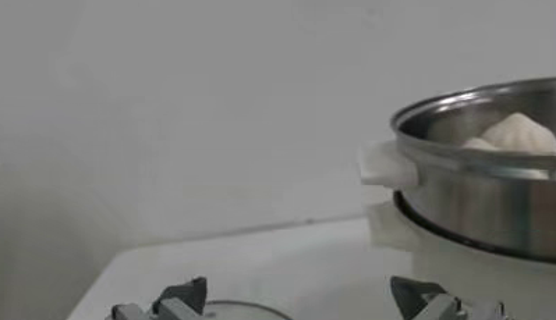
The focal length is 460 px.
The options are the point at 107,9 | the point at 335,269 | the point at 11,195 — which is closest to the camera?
the point at 335,269

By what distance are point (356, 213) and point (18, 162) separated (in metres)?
0.56

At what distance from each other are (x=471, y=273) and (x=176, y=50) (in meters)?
0.53

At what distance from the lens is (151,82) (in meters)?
0.71

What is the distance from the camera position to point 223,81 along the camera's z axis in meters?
0.71

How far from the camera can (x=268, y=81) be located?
0.71m

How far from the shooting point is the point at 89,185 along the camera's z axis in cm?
75.7

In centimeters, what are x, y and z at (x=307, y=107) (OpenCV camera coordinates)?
(4.5, -8.1, 71.9)

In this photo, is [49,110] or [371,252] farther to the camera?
[49,110]

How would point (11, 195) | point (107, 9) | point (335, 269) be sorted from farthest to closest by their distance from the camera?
1. point (11, 195)
2. point (107, 9)
3. point (335, 269)

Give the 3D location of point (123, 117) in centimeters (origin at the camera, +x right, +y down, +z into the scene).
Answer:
(-24.5, -6.7, 72.6)

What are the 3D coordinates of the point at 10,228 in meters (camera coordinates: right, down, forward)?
(-0.463, 0.119, 0.780)

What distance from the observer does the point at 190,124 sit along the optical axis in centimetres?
72.8

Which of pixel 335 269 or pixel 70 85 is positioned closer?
pixel 335 269

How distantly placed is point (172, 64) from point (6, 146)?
30.9cm

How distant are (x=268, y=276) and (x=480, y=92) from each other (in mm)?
351

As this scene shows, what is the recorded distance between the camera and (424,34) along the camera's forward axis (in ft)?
2.25

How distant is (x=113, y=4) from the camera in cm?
68.1

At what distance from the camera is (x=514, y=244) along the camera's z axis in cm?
29.4

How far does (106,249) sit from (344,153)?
17.38 inches

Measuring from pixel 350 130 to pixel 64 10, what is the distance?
0.47m

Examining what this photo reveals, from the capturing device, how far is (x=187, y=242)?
30.27 inches
